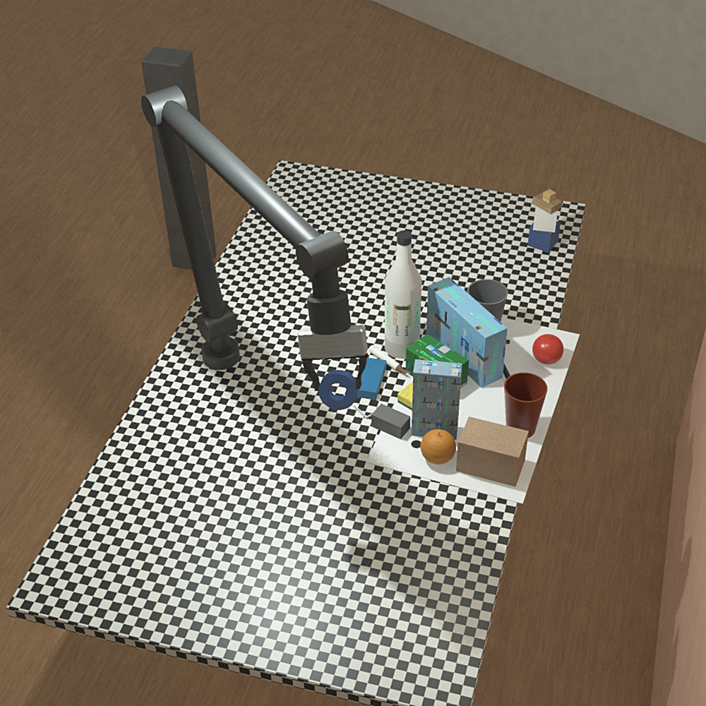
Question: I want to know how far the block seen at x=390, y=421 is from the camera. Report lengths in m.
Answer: 2.24 metres

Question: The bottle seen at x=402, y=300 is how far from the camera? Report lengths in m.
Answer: 2.32 metres

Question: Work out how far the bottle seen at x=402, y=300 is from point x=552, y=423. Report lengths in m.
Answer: 1.20 metres

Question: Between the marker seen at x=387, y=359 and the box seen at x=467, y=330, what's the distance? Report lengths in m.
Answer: 0.19 metres

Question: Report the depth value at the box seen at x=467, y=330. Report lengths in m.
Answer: 2.32 metres

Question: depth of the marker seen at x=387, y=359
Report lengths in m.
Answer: 2.40 metres

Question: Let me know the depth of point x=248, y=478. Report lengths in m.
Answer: 2.18 metres

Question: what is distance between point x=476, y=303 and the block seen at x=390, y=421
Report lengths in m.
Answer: 0.32 metres

